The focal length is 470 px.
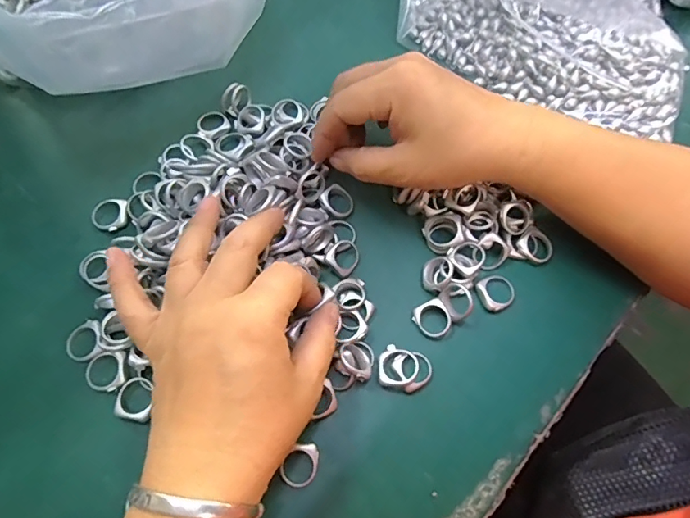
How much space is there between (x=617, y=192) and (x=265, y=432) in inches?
8.37

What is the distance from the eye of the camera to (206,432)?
0.621 ft

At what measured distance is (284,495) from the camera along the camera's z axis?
242 millimetres

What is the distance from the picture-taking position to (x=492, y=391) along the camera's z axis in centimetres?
26.8

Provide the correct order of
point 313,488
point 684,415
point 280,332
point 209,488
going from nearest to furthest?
point 209,488
point 280,332
point 313,488
point 684,415

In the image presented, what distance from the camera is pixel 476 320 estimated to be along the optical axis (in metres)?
0.283

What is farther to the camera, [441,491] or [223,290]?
[441,491]

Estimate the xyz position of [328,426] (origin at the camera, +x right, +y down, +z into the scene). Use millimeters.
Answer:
(-9, 91, 256)

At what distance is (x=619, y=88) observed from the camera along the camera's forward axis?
328 millimetres

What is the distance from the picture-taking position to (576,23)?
1.164ft

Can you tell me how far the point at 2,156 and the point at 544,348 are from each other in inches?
14.73

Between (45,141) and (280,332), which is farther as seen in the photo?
(45,141)

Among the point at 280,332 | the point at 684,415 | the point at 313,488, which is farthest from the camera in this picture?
the point at 684,415

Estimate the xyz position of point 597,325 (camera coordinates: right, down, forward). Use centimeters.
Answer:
(15.3, 4.0, 28.4)

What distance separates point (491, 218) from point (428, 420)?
13.0cm

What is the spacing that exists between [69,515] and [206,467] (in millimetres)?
114

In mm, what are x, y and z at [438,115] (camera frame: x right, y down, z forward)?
(48, -74, 241)

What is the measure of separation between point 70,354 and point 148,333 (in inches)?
3.14

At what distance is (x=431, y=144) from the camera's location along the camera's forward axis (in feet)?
0.818

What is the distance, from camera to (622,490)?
0.989 feet

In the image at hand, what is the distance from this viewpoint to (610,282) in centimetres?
29.3

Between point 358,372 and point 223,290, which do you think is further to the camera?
point 358,372

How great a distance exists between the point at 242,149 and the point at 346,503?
226 mm
